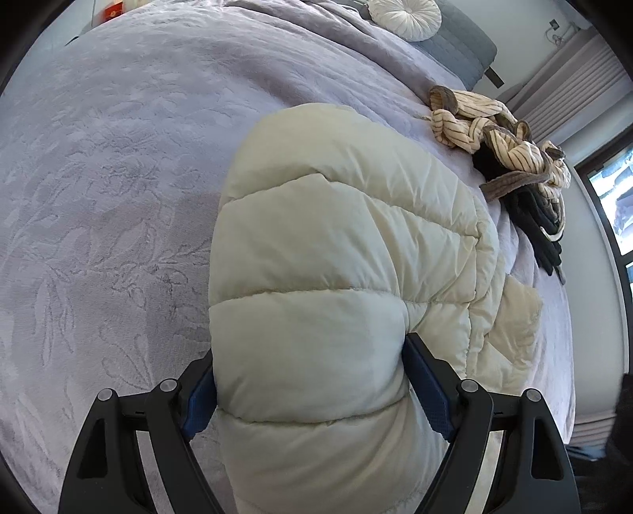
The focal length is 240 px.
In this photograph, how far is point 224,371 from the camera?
8.0 cm

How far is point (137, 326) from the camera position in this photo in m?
0.124

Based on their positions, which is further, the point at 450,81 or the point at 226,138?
the point at 450,81

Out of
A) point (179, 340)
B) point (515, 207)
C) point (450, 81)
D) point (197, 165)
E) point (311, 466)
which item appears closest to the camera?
point (311, 466)

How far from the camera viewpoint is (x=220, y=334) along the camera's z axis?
0.083 metres

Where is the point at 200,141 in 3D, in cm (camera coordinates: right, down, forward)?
(-11.1, -11.8, 18.9)

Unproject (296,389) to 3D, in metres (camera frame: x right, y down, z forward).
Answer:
(-0.007, 0.041, 0.074)

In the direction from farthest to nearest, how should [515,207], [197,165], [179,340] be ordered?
1. [515,207]
2. [197,165]
3. [179,340]

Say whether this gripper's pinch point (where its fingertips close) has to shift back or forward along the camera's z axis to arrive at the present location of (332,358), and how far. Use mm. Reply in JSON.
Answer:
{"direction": "back", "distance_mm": 52}

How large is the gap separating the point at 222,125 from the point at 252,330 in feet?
0.733

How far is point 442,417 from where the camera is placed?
0.206ft

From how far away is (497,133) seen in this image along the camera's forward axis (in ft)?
1.281

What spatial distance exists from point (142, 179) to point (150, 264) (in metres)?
0.078

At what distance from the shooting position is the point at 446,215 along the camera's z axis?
0.130 m

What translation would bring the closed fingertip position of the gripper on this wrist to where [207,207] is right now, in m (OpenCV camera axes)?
(-0.085, -0.081, 0.041)

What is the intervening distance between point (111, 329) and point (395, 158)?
0.654 ft

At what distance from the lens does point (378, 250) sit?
96 mm

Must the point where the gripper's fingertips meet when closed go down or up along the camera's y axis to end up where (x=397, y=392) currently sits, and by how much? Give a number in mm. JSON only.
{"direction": "down", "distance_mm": 20}

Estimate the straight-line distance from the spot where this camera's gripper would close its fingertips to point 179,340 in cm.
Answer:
8.9

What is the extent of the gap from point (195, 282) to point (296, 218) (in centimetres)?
10.4

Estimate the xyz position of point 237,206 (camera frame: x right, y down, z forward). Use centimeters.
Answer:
(-3.2, -2.4, 9.1)

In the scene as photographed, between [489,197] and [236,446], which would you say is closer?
[236,446]

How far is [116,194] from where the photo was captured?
0.140 meters

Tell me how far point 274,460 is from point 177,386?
0.147 feet

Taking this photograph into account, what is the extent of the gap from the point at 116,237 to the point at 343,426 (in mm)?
184

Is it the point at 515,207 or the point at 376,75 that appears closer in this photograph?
the point at 515,207

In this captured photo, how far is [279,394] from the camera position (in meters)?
0.074
